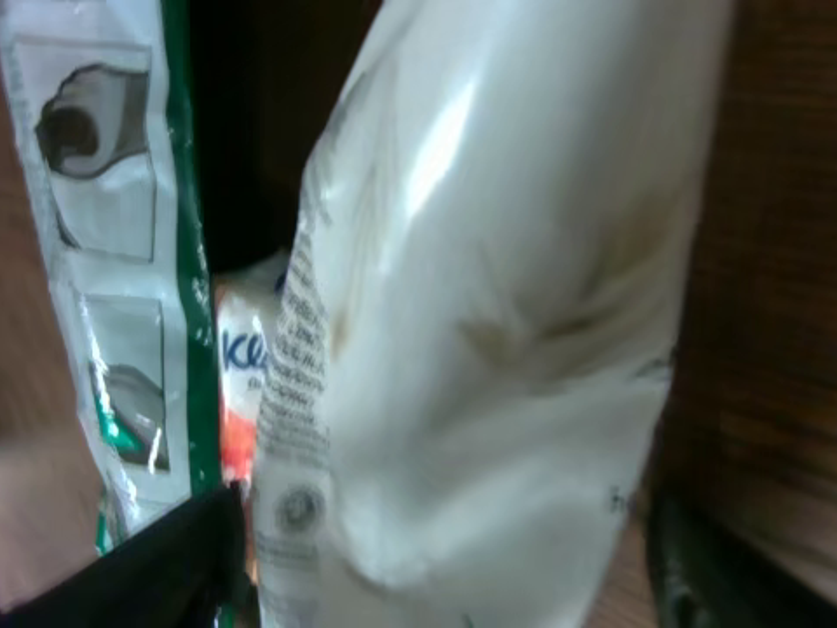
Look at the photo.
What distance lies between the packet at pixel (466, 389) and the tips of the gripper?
Roughly 3.4 cm.

